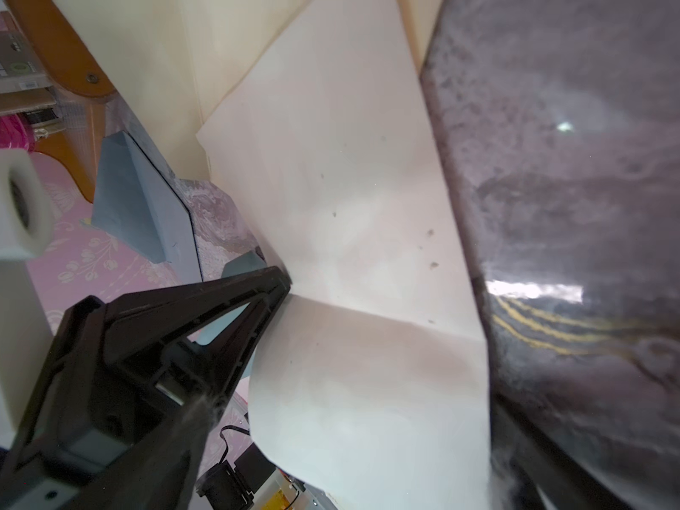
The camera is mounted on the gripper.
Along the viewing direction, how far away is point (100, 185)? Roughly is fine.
I'd say 0.30 m.
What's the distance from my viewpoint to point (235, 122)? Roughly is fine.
Estimated at 0.12 m.
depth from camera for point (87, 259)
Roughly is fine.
Maybe 0.63 m.
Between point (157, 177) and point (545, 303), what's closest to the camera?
point (545, 303)
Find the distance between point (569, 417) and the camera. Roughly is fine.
About 0.08 m from the camera.
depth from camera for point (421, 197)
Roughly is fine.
Depth: 0.08 m.
